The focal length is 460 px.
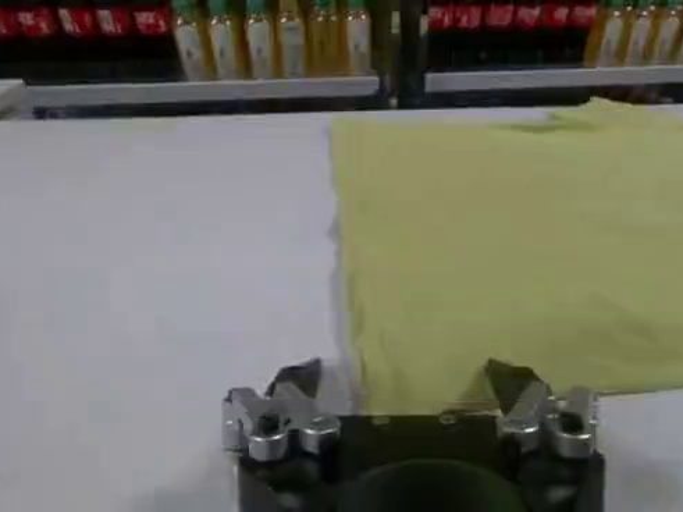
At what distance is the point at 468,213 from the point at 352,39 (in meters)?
0.79

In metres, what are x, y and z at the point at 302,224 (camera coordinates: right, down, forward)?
(-0.029, -0.024, 0.357)

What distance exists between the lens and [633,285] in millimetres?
275

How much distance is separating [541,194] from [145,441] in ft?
1.14

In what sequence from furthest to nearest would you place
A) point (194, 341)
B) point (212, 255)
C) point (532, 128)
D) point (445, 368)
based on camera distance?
point (532, 128), point (212, 255), point (194, 341), point (445, 368)

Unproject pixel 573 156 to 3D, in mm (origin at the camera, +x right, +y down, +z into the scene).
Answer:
(241, -103, 458)

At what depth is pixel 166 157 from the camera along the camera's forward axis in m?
0.48

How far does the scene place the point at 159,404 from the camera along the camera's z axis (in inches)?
8.56

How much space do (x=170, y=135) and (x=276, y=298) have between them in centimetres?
33.5

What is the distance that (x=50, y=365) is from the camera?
0.24m

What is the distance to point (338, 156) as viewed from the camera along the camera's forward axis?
46.5 cm

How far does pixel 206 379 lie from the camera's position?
22.9 centimetres

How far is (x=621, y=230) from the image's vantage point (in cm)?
33.5

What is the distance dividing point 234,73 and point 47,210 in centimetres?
73.6

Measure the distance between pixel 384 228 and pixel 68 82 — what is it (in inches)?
37.06

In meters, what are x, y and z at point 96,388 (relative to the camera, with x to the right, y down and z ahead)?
(-0.116, 0.064, 0.227)

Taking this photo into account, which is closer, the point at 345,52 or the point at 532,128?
the point at 532,128

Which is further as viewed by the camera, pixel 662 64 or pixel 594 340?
pixel 662 64

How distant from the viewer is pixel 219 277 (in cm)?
30.2

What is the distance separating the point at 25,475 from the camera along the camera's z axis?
0.626 feet

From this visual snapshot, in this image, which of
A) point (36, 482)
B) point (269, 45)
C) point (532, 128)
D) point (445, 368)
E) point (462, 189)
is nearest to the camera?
point (36, 482)

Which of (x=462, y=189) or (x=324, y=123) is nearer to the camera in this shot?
(x=462, y=189)

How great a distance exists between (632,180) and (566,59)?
33.27 inches
